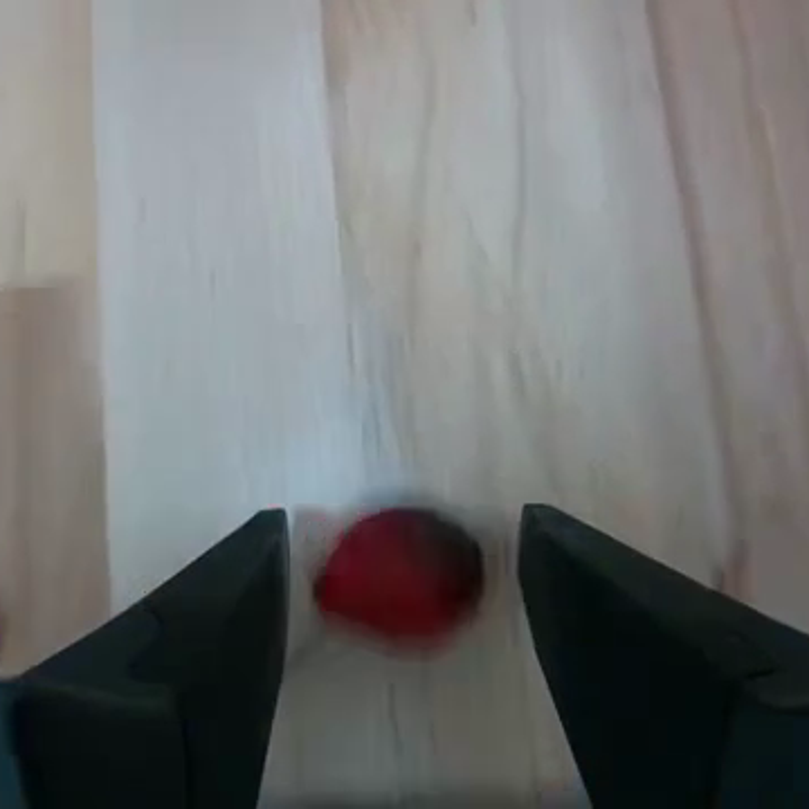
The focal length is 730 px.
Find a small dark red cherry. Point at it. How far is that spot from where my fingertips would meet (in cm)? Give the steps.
Where the fingertips would meet: pixel (401, 539), depth ~ 11.0 cm
Small dark red cherry: pixel (398, 571), depth ~ 10.1 cm
Forward = object depth - fingertip depth = 10.1 - 11.0 = -0.9 cm
Right of the fingertips ~ -0.1 cm
Down from the fingertips ~ 0.3 cm
Distance = sqrt(forward**2 + right**2 + down**2) = sqrt((-0.9)**2 + (-0.1)**2 + 0.3**2) = 1.0 cm
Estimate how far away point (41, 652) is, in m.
0.122
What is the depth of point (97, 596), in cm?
12.2
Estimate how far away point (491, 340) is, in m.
0.115
